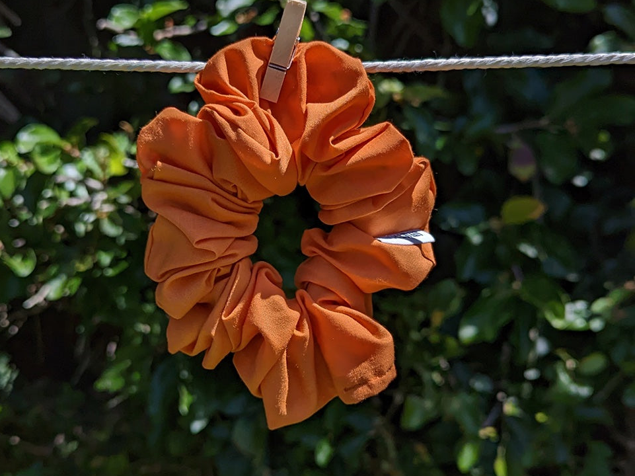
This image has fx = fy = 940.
deeper object, the orange scrunchie vs point 298,458 = point 298,458
deeper object, point 37,170 vs point 387,165 = point 37,170
deeper object, point 235,465 vs the wooden clothespin = point 235,465
measured depth of the white brand label (centimetres) = 35.3
the white brand label at pixel 408,237 ↔ point 235,465 distance (centimetres) = 21.2
